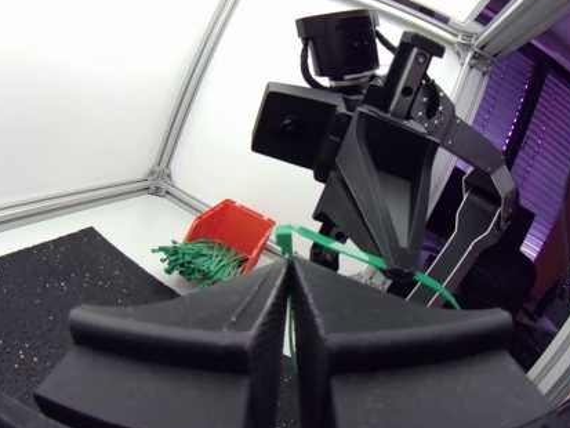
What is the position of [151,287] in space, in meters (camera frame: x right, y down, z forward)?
(-0.246, 0.141, 0.533)

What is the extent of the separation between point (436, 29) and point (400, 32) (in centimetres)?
10.1

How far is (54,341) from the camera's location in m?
0.319

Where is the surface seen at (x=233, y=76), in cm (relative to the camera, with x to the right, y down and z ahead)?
(-15.1, -39.6, 83.9)

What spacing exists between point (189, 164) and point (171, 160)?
0.070 meters

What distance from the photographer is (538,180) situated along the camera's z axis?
205.6 centimetres

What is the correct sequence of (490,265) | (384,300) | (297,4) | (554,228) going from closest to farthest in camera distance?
(384,300) < (297,4) < (490,265) < (554,228)

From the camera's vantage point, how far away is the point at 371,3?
67.1 cm

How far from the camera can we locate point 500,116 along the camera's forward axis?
6.665 feet

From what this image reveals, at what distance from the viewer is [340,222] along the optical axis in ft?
0.483

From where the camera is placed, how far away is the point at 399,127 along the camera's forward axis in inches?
5.72

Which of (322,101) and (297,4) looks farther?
(297,4)

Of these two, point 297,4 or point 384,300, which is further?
point 297,4

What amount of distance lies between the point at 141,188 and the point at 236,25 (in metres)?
0.567

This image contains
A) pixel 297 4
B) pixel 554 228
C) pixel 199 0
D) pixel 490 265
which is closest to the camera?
pixel 199 0

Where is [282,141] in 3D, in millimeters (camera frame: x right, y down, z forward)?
(-2, -45, 192)

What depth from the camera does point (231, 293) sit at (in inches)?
2.66

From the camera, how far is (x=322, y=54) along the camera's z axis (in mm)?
213

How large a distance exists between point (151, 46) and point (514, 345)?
205.2 centimetres

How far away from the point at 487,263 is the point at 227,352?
5.081 ft

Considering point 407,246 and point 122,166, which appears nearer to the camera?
point 407,246

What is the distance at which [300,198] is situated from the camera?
86.9 cm

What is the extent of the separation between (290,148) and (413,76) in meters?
0.088
